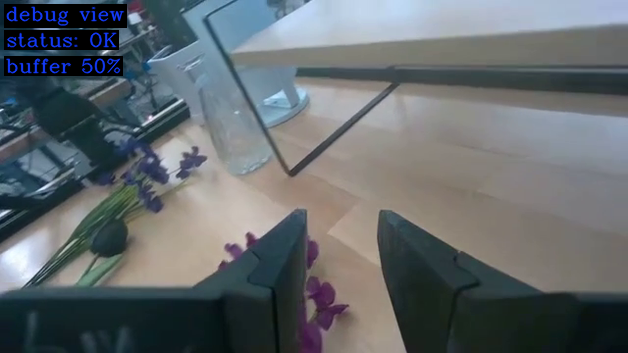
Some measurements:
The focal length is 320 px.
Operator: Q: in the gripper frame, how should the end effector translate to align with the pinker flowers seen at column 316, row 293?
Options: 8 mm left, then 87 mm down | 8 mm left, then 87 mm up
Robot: 8 mm left, then 87 mm down
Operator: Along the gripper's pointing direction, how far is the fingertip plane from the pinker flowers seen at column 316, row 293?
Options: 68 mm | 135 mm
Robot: 68 mm
